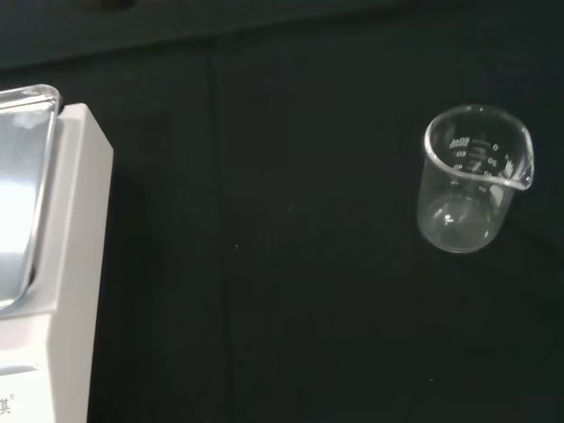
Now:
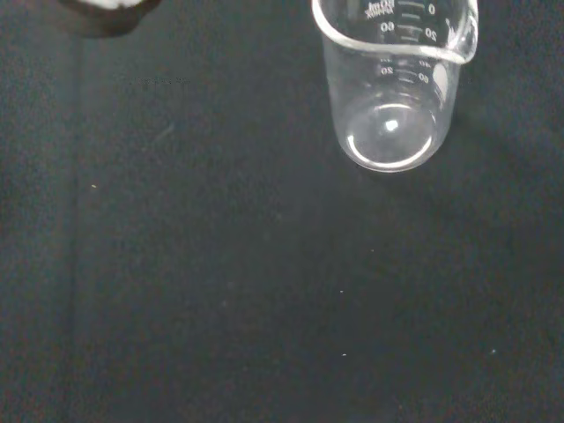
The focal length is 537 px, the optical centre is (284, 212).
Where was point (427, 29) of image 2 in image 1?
[490, 158]
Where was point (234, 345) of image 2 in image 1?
[346, 367]
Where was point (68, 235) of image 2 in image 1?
[217, 279]
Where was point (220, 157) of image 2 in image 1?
[329, 231]
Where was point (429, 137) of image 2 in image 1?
[486, 233]
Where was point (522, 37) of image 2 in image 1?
[549, 164]
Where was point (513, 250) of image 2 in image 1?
[545, 315]
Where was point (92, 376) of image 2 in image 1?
[241, 382]
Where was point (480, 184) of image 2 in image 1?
[522, 267]
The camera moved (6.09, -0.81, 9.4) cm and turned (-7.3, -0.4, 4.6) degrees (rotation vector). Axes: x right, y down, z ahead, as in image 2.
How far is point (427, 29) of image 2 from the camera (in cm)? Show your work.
Same point in image 1: (490, 158)
Lens distortion: small
Without the rotation = (490, 158) rotated by (7.3, 0.4, -4.6) degrees = (491, 70)
Shift in x = 491 − 427 = 64 px
Pixels from centre = 491 − 284 = 207 px
Depth = (focal length × move right − pixels from centre × move ahead) / shift = (537 × 6.09 − 207 × 9.4) / 64 = (3270.33 − 1945.8) / 64 = 1324.53 / 64 = 20.7 cm
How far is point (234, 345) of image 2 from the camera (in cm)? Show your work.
Same point in image 1: (346, 367)
Lens distortion: small
Without the rotation = (346, 367) rotated by (7.3, 0.4, -4.6) degrees = (357, 290)
Shift in x = 357 − 234 = 123 px
Pixels from centre = 357 − 284 = 73 px
Depth = (focal length × move right − pixels from centre × move ahead) / shift = (537 × 6.09 − 73 × 9.4) / 123 = (3270.33 − 686.2) / 123 = 2584.13 / 123 = 21.0 cm
